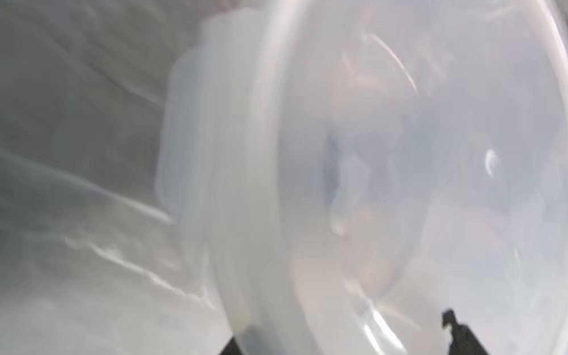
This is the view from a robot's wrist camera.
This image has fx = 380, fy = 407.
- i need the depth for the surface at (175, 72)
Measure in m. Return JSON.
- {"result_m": 0.149}
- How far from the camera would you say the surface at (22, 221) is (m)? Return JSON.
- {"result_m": 0.132}
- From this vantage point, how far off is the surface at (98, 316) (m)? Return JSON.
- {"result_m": 0.141}
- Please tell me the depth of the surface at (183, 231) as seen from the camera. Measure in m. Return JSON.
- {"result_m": 0.152}
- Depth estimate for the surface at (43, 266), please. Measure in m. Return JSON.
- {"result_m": 0.134}
